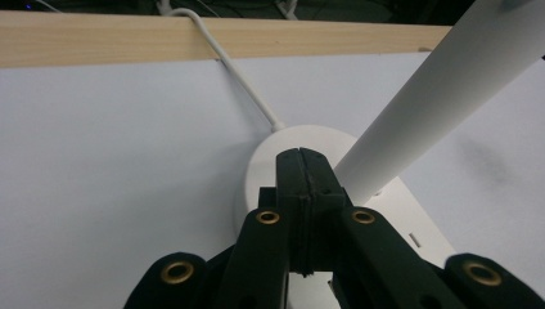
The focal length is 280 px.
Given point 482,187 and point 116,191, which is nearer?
point 116,191

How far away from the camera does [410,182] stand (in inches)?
8.52

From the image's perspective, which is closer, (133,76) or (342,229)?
(342,229)

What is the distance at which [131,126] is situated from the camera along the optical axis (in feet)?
0.56

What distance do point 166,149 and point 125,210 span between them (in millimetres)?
43

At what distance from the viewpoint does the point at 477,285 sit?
5.2 centimetres

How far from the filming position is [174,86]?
199 millimetres

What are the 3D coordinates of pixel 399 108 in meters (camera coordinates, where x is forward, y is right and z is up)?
(0.094, 0.043, 0.016)

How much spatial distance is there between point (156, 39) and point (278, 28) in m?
0.14

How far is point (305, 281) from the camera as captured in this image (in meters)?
0.11

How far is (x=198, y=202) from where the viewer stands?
156 mm

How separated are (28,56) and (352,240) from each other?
262 mm

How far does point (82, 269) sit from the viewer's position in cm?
12.3

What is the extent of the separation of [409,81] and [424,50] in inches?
15.31

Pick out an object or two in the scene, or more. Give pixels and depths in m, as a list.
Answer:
- lamp stem (436,90): 0.082 m

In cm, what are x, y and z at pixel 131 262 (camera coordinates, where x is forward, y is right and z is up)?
(13.0, -6.6, -5.0)

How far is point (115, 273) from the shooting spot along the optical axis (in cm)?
12.5

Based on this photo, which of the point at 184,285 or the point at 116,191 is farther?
the point at 116,191
